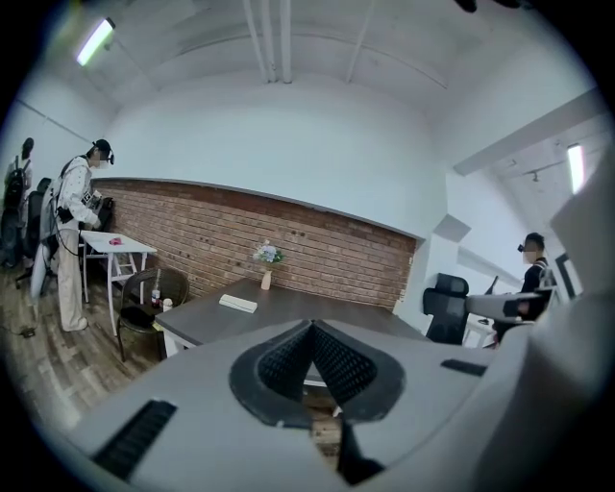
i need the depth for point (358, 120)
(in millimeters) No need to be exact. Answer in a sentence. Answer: Seen from the camera, point (358, 120) lies at a depth of 1049 mm.
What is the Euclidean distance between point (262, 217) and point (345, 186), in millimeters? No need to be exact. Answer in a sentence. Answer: The 3D distance between point (262, 217) and point (345, 186) comes to 692 mm.
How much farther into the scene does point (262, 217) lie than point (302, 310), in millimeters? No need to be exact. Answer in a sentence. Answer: Depth-wise, point (262, 217) exceeds point (302, 310) by 378 mm.
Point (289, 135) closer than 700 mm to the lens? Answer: No
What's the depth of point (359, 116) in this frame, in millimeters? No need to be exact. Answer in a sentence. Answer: From the look of it, point (359, 116) is 1051 mm from the camera.
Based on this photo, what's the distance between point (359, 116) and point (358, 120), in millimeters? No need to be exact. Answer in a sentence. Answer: The direct distance between point (359, 116) and point (358, 120) works out to 61 mm.
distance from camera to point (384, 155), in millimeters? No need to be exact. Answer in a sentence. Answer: The distance between the lens and point (384, 155) is 1051 mm.
